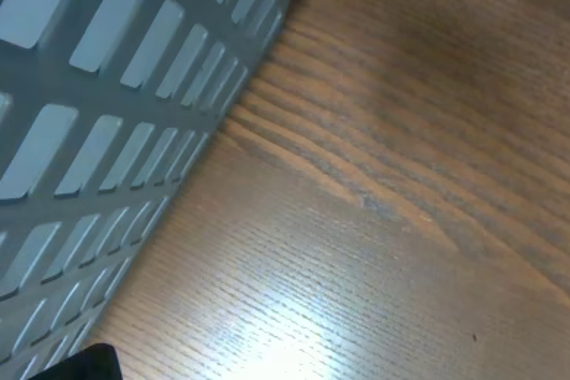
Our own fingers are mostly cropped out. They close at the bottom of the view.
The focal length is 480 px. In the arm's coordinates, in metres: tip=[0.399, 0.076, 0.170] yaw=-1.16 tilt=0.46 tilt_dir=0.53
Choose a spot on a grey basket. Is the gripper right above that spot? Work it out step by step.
Grey basket: at (71, 49)
Going straight down, the gripper lands at: (362, 263)
Offset right in the picture ≈ -0.060 m
Offset up in the picture ≈ 0.068 m
Picture right, in the arm's axes = (cos(yaw), sin(yaw)) = (cos(-1.16), sin(-1.16)) = (0.399, -0.917)
Picture up, in the arm's axes = (-sin(yaw), cos(yaw)) = (0.917, 0.399)
Move = offset right × picture right + offset up × picture up = -0.060 × (0.399, -0.917) + 0.068 × (0.917, 0.399) = (0.038, 0.082) m
New position = tip + move = (0.399, 0.076) + (0.038, 0.082) = (0.437, 0.158) m
Distance to move = √(0.038² + 0.082²) = 0.090 m
Lined up (within 0.02 m)? 0.090 ≥ 0.02, so no
